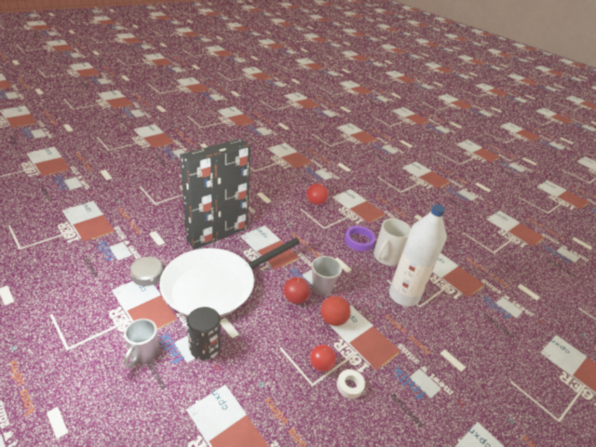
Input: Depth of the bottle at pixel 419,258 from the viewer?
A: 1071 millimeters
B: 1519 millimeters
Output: A
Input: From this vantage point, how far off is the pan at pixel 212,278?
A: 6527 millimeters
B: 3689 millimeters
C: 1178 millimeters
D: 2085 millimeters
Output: C
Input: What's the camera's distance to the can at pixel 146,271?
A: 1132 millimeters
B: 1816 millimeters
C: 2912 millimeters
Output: A
